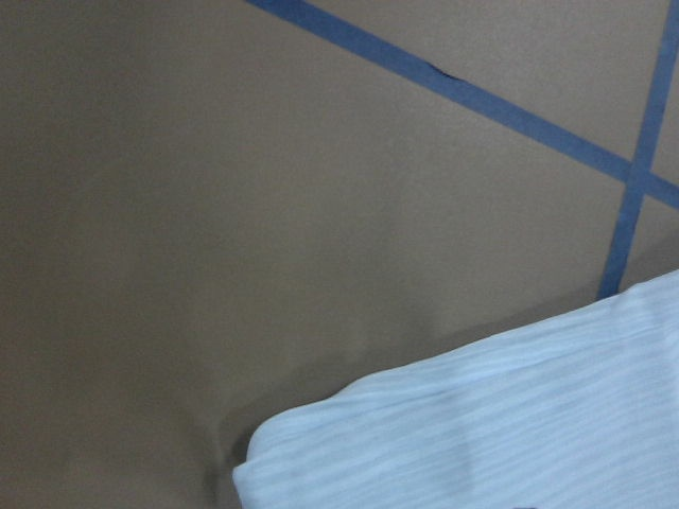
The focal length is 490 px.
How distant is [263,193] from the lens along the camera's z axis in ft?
0.560

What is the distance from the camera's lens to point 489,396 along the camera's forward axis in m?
0.177

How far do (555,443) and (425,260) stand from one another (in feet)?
0.275

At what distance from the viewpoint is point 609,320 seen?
0.633 ft

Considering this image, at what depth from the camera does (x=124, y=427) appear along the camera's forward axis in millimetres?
153

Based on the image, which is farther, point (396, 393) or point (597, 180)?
point (597, 180)

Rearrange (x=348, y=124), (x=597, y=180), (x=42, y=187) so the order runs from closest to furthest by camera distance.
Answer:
(x=42, y=187) < (x=348, y=124) < (x=597, y=180)

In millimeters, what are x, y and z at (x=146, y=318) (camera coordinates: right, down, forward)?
(-61, 19, 156)

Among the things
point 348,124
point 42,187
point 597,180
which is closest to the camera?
point 42,187

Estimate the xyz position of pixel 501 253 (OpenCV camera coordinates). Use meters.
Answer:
(0.063, -0.001, 0.192)

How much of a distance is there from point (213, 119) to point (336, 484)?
0.127 metres

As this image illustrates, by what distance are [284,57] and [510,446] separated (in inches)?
6.30

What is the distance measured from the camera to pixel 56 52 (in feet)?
0.505

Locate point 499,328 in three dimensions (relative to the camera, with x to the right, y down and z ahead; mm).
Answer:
(61, 27, 189)

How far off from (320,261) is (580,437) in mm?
119

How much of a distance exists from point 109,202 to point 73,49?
0.050 metres

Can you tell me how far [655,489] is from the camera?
0.638 ft

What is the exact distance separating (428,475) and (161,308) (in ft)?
0.347

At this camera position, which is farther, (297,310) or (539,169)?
(539,169)

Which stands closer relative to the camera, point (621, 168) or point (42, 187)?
point (42, 187)

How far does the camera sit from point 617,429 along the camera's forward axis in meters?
0.191

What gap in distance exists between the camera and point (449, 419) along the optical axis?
0.563 feet

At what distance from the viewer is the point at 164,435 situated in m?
0.156
